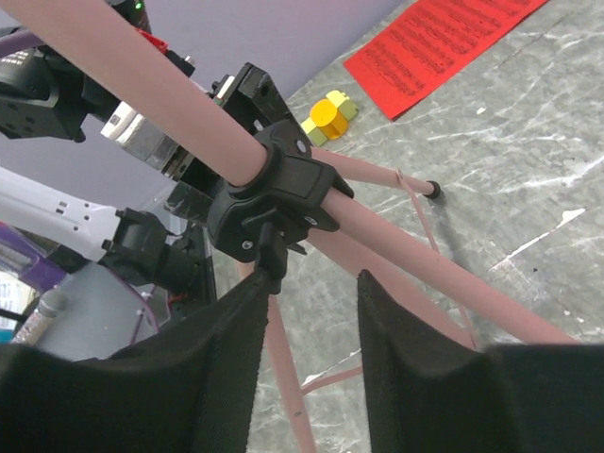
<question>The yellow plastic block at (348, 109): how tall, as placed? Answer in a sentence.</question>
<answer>Its top is 1.2 inches up.</answer>
